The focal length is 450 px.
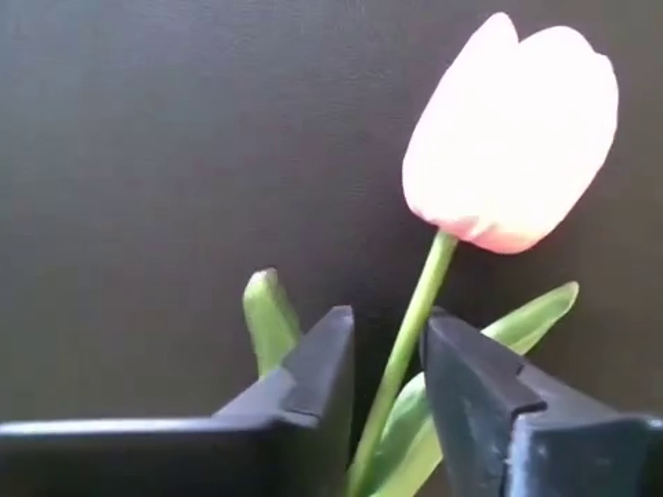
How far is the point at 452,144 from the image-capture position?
0.300 ft

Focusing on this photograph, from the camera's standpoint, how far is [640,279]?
0.10m

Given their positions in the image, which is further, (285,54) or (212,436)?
(285,54)

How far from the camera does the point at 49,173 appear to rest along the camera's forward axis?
0.13 m

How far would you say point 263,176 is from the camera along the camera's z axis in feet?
0.39

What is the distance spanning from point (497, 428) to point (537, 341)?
52mm

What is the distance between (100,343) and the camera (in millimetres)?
132

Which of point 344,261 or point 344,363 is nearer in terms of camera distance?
point 344,363

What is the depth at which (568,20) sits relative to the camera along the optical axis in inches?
4.02

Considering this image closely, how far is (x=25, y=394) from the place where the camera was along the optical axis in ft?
0.46

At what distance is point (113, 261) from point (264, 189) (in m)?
0.05

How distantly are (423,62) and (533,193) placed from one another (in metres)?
0.04

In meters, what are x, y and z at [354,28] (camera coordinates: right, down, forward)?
(0.006, -0.055, 0.112)

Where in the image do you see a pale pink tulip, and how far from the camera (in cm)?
(508, 131), 8.9 cm

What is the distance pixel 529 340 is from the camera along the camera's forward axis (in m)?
0.10

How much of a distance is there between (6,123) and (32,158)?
13 mm

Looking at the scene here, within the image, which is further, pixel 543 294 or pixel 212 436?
pixel 543 294

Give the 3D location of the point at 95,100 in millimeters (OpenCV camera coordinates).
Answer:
(-66, -41, 128)
